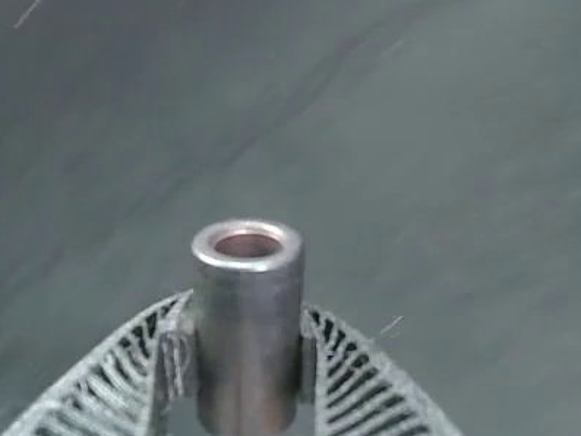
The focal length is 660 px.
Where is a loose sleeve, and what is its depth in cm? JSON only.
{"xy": [246, 340], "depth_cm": 11.7}
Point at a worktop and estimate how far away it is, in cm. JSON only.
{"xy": [498, 91], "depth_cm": 28.8}
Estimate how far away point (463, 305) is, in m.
0.254
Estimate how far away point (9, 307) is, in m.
0.315
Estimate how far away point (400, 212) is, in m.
0.278
